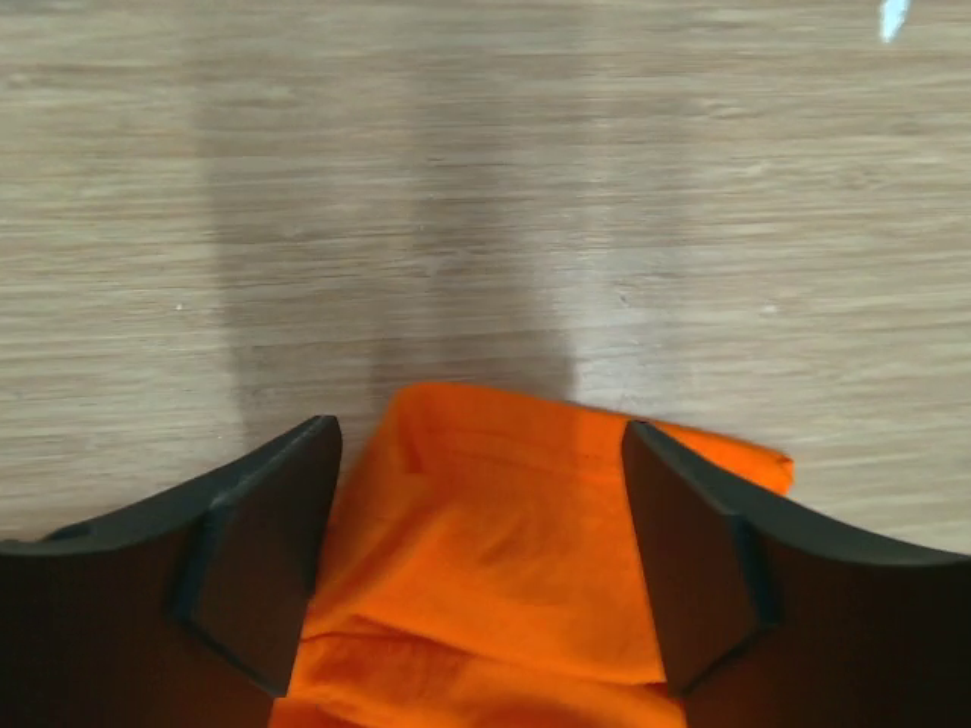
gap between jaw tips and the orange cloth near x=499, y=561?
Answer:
Approx. 3.8 cm
